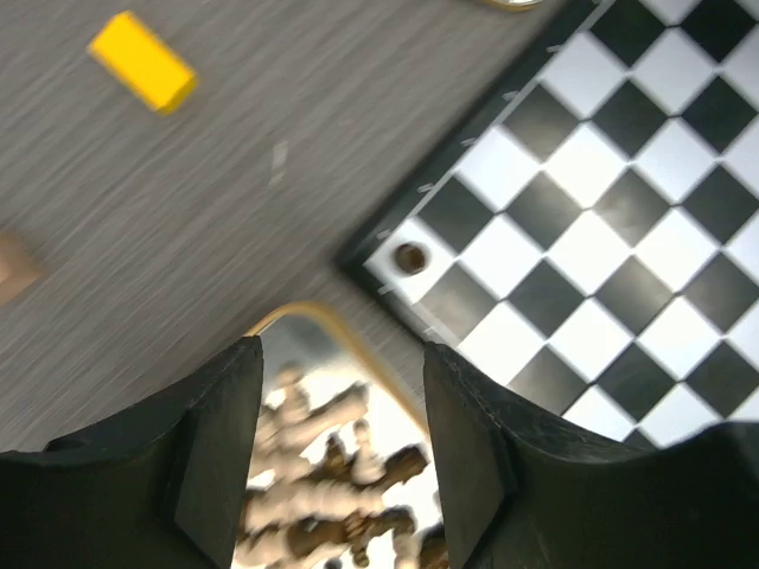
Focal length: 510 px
What distance lies between the yellow block and the tips of the gripper in millimetres?
about 216 millimetres

